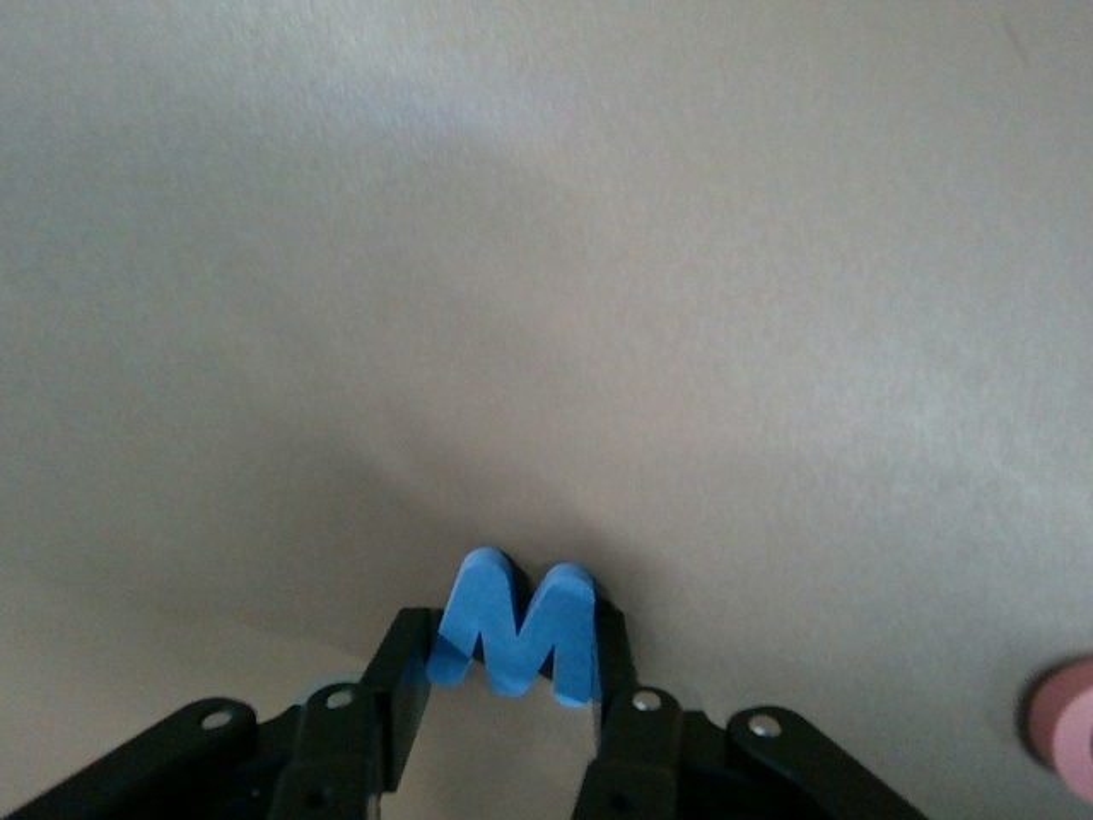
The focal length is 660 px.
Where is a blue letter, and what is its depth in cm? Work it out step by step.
Pixel: (480, 610)
Edge pixels: (445, 612), (595, 638)
Size in pixels = sqrt((595 - 445)**2 + (638 - 612)**2) = 152 px
Physical size ~ 3.3 cm
Distance from the camera = focal length * physical size / size in pixels = 660 * 3.3 / 152 = 14.3 cm
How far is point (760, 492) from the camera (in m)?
0.15
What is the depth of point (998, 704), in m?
0.15
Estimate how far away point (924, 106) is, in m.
0.13
